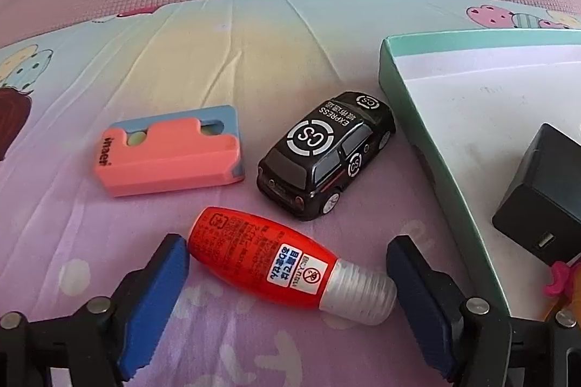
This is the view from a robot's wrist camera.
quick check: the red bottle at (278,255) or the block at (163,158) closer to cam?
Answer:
Should be the red bottle.
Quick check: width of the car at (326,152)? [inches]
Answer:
Around 1.4 in across.
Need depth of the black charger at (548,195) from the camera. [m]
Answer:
Looks like 0.094 m.
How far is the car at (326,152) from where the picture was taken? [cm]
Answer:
The depth is 12.4 cm.
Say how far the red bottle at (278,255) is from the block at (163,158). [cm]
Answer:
They're about 6.6 cm apart.
